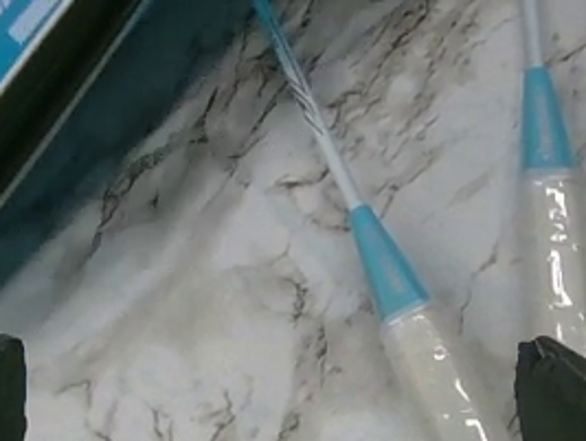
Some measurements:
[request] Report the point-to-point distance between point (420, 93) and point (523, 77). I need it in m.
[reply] about 0.045 metres
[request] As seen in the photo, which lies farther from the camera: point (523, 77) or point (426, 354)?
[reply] point (523, 77)
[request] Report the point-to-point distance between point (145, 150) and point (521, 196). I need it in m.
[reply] about 0.171 metres
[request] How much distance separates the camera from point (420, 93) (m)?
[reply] about 0.359 metres
